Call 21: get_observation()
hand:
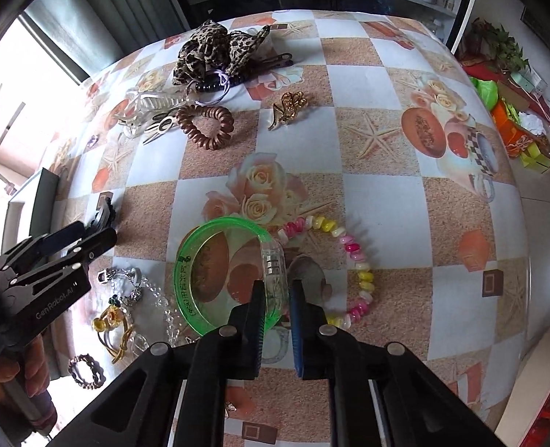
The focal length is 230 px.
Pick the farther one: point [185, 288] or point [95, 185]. point [95, 185]
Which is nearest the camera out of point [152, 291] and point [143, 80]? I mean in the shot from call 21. point [152, 291]
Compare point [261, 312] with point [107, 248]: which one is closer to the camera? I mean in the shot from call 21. point [261, 312]
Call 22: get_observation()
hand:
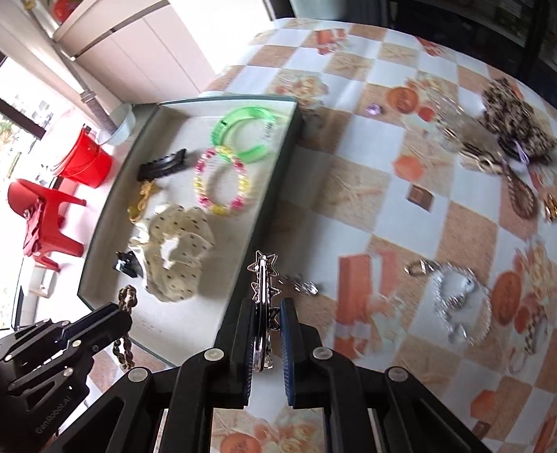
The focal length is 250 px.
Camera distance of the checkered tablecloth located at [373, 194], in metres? 0.218
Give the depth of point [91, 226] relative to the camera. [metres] 1.129
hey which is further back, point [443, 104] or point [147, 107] point [147, 107]
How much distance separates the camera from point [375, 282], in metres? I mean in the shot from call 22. 0.193
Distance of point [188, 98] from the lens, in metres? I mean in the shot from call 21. 0.179
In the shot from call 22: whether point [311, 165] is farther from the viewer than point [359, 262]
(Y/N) Y
